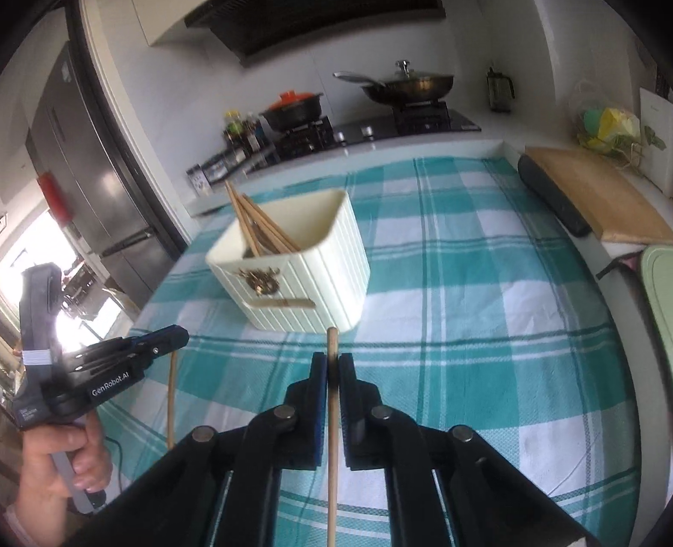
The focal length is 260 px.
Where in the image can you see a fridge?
(91,173)

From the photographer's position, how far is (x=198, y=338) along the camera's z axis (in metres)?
0.376

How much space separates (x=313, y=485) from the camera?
0.183 m

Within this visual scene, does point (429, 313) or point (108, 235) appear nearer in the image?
point (429, 313)

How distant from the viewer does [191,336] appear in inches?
15.11

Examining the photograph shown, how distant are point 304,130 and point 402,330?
33.00 inches

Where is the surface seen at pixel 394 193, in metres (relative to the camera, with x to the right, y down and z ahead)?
(0.122, -0.168, 0.526)

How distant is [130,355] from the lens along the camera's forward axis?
142mm

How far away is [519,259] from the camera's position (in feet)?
0.980

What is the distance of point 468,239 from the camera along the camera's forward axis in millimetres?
359

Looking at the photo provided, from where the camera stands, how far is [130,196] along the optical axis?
0.761m

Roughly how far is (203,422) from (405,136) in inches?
30.69

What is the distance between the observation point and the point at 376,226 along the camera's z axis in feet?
1.478

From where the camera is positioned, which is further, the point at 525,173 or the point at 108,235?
the point at 108,235

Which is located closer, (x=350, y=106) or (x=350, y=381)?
(x=350, y=381)

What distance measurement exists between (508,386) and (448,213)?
30.8 centimetres

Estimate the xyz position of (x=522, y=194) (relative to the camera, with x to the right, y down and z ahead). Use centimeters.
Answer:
(36.5, -16.1, 40.7)

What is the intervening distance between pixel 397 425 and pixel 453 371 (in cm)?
19.5
